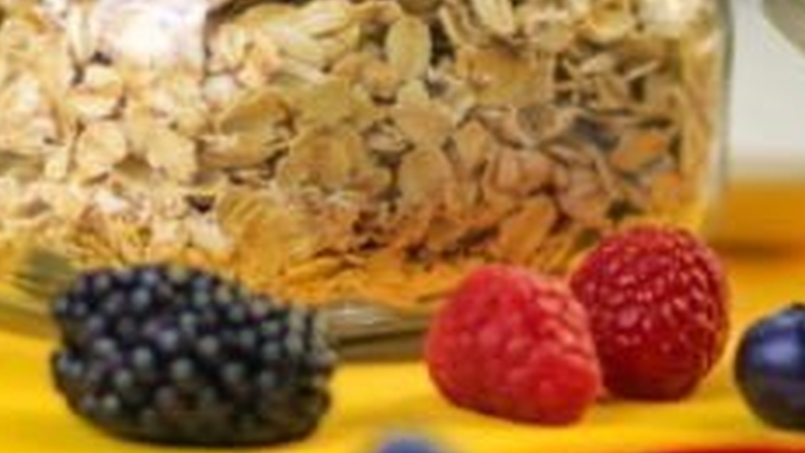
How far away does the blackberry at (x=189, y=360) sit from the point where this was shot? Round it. Approximately 58 centimetres.
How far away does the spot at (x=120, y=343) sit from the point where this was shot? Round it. Approximately 58 centimetres.
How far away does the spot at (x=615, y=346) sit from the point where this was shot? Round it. Approximately 60 centimetres.
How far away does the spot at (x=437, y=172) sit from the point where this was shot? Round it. Approximately 62 centimetres.
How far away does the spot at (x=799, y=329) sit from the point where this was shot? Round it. Approximately 59 centimetres.
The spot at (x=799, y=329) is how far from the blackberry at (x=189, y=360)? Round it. Approximately 7 centimetres.
